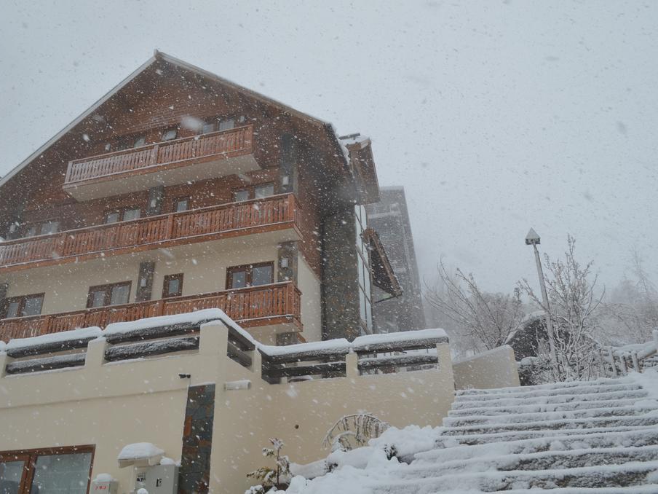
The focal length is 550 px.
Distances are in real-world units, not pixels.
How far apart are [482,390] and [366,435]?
2.03m

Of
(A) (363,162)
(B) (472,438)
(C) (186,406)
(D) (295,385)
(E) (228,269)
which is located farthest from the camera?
(A) (363,162)

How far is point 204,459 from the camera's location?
7.37 m

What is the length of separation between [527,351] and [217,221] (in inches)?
495

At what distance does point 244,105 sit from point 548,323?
1045 cm

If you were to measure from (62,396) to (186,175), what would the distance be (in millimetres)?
8553

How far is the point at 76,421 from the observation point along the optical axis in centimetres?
845

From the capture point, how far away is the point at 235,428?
8.20 meters

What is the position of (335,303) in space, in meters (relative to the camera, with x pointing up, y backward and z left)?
(-1.65, -16.18, -0.18)

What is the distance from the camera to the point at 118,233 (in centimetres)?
1506

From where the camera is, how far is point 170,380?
817 cm

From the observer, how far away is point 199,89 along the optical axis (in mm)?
17529

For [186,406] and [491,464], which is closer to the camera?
[491,464]

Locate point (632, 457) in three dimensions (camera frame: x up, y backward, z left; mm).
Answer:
(-2028, -5388, -2934)

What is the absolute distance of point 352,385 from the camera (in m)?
9.38

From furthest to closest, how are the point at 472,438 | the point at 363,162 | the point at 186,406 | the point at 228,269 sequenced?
the point at 363,162, the point at 228,269, the point at 186,406, the point at 472,438

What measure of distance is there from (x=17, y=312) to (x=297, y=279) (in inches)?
342

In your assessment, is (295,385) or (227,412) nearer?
(227,412)

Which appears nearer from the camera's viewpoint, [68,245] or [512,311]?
[68,245]

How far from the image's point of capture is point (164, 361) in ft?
27.4

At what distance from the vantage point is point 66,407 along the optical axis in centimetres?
859

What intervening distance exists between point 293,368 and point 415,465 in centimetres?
456

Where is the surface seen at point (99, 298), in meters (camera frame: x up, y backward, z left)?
(-1.45, -15.53, 6.50)
